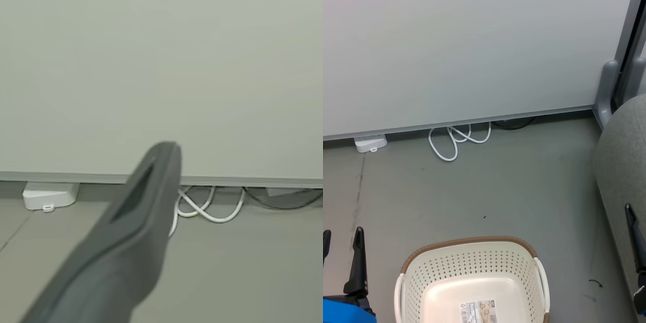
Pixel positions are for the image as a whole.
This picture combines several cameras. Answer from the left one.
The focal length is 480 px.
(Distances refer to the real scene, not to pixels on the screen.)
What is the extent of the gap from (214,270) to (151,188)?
721 millimetres

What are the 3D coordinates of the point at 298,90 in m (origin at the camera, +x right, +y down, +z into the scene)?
(0.212, -0.112, 0.731)

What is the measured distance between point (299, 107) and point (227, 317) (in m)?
0.340

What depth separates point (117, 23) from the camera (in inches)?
29.67

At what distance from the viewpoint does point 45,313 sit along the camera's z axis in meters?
0.074

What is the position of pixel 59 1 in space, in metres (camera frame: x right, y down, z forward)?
(-0.150, -0.241, 0.758)

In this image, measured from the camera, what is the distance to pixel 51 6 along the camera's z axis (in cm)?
76.8

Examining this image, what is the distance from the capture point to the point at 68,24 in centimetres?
77.7

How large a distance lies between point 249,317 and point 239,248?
5.65 inches

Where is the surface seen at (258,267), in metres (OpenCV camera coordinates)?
(0.157, 0.173, 0.779)

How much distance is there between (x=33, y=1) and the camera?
771mm

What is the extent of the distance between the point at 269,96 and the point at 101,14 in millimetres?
284

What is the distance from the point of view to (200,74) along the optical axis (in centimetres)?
76.3

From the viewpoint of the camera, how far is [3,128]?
3.051 ft

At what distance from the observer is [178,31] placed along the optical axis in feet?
2.404

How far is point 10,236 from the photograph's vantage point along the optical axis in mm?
949

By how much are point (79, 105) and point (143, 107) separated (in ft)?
0.361
